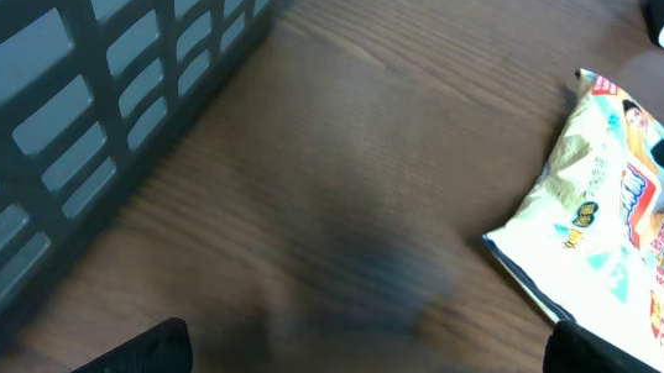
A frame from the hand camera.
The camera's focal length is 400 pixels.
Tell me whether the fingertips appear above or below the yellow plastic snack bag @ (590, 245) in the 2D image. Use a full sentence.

The fingertips appear below the yellow plastic snack bag @ (590, 245) in the 2D image.

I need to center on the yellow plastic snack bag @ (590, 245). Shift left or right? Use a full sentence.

Relative to the end effector, the yellow plastic snack bag @ (590, 245) falls on the right.

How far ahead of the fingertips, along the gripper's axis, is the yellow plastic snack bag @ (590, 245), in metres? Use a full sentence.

Looking down the gripper's axis, the fingertips are behind the yellow plastic snack bag @ (590, 245) by 0.104 metres.

